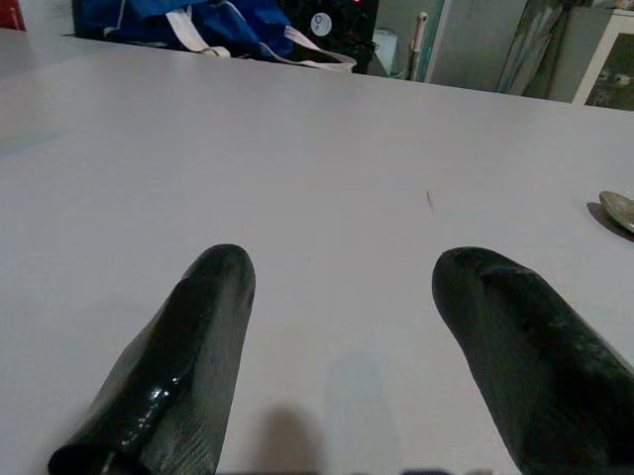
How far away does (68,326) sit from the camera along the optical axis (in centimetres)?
15.3

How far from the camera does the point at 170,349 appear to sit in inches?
2.44

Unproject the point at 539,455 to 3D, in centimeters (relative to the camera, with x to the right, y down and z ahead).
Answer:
(3.7, 3.7, 6.7)

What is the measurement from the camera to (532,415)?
68 millimetres

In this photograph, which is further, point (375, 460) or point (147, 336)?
point (375, 460)

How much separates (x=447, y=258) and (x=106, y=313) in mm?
134

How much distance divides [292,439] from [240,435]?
1.7cm

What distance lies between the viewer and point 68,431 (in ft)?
0.395

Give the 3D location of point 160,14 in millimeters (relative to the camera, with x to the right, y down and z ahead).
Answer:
(-276, -387, 709)

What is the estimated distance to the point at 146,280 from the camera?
0.179 m

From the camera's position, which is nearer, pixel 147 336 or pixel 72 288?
pixel 147 336

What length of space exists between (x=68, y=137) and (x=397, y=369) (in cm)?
29.3

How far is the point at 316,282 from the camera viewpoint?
19.1cm

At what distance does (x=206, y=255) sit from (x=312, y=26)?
0.927m

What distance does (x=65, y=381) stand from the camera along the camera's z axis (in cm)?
13.3

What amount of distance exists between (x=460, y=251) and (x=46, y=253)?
0.603ft

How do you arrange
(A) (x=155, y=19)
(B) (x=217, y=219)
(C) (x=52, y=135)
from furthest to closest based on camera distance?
(A) (x=155, y=19) → (C) (x=52, y=135) → (B) (x=217, y=219)

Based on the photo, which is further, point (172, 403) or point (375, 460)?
point (375, 460)

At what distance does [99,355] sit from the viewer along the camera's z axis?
0.470 ft

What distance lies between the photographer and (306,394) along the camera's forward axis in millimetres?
142

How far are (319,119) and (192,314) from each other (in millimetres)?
374

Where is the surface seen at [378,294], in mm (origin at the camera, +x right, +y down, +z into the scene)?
(29, 29, 189)

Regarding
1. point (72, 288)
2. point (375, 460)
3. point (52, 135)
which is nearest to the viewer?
point (375, 460)
